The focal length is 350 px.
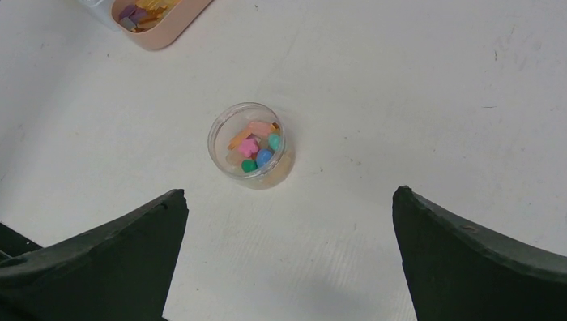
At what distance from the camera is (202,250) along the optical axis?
39.4 cm

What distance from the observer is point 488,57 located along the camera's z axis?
0.397 metres

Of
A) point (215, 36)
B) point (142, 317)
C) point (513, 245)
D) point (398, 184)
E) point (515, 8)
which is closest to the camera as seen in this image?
point (513, 245)

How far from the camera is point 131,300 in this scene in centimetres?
10.0

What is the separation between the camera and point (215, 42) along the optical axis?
1.615 ft

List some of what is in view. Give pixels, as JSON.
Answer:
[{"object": "open round clear jar", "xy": [213, 141]}]

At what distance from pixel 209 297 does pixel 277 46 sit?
321mm

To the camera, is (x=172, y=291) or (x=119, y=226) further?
(x=172, y=291)

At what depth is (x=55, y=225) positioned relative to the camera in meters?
0.448

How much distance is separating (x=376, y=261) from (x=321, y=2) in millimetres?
345

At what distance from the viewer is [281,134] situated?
36.0cm

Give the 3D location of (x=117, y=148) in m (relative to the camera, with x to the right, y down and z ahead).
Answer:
(-0.220, -0.016, 0.467)

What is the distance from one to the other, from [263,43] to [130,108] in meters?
0.204

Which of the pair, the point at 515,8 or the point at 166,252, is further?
the point at 515,8

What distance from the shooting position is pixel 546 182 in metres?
0.339

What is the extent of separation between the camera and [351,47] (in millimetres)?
442

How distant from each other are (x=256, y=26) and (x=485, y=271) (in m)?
0.469

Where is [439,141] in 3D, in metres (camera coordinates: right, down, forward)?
(0.170, -0.021, 0.377)
